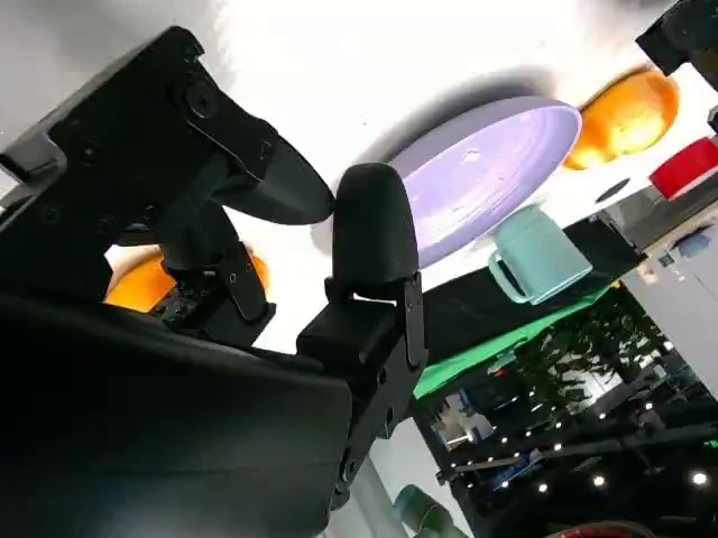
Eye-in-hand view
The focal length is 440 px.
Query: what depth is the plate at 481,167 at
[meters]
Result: ~0.33 m
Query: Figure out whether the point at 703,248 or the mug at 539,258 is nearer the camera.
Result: the mug at 539,258
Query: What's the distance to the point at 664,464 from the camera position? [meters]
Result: ~3.69 m
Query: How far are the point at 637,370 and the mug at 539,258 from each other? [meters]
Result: ~4.08 m
